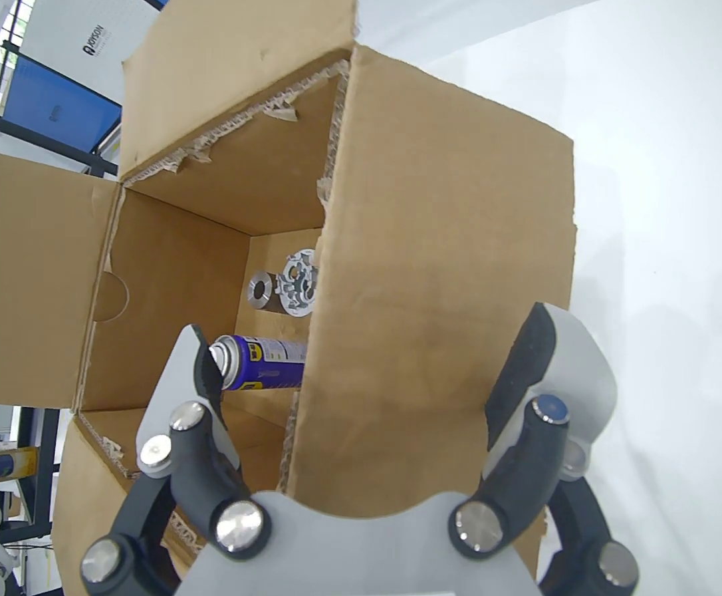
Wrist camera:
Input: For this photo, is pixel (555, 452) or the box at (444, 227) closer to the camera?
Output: Pixel (555, 452)
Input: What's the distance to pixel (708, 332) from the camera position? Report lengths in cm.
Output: Approx. 16.1 centimetres
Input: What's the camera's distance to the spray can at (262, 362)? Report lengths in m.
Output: Approx. 0.259 metres
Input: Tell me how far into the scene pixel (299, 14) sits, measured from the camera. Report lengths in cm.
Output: Approx. 14.2 centimetres
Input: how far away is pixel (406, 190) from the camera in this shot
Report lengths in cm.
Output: Approx. 12.7 centimetres
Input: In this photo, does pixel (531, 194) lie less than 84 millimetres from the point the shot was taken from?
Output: No
